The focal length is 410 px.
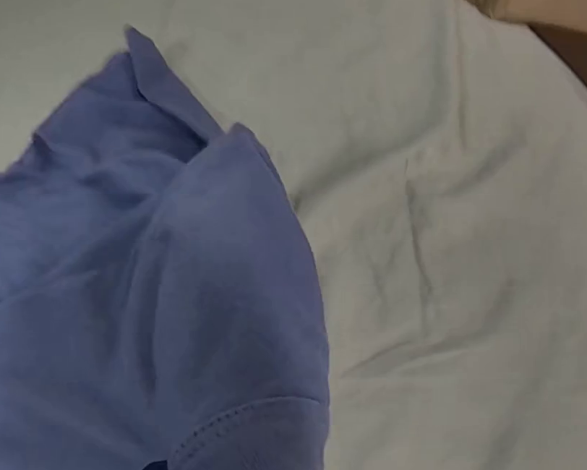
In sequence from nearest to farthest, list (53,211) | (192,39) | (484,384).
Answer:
(484,384) → (53,211) → (192,39)

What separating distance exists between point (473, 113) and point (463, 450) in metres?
0.27

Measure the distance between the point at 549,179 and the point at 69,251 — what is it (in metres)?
0.38

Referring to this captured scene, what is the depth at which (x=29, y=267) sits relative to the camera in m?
0.24

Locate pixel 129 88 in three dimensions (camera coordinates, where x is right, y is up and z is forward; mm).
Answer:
(-135, 130, 323)

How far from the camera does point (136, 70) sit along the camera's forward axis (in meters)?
0.34

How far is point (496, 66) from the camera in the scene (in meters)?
0.39

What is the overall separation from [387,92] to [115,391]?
319 mm

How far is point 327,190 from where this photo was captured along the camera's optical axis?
29.3cm

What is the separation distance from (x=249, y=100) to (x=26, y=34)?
0.35 m

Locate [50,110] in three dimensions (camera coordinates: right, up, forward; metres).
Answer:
(-0.225, 0.128, 0.338)

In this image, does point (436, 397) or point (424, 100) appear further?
point (424, 100)

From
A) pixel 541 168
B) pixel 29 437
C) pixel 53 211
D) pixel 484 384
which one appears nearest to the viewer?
pixel 29 437

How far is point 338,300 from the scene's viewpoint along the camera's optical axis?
0.25 metres

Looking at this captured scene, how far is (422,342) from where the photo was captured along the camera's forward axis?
243 millimetres

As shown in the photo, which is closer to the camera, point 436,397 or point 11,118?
point 436,397

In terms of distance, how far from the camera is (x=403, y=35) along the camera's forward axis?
1.323ft

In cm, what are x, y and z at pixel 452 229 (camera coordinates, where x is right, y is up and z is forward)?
(11.3, 0.6, 28.4)

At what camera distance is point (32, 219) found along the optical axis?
10.13 inches

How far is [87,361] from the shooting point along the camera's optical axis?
213 millimetres

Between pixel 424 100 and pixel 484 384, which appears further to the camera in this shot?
pixel 424 100

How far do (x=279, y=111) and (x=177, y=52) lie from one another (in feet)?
0.45

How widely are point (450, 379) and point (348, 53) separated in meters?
0.30
